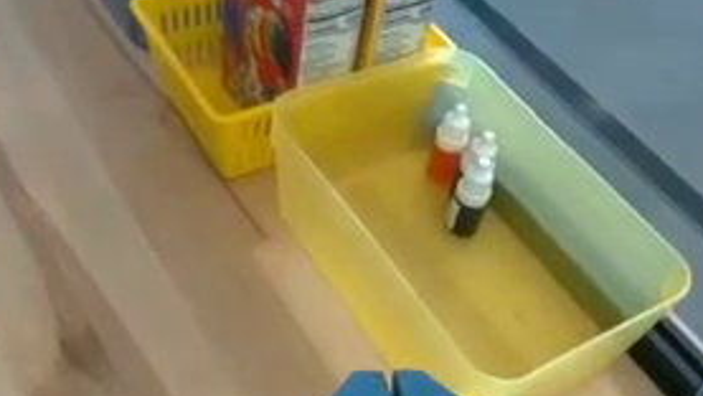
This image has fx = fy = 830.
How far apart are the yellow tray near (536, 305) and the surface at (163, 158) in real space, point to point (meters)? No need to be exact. 0.22 m
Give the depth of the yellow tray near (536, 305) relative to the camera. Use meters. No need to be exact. 0.42 m
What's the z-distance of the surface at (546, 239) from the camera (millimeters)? 437 mm
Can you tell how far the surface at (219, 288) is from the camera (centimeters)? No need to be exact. 40 cm
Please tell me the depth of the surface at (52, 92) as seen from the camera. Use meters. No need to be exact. 0.48 m
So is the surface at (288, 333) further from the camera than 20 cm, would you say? yes
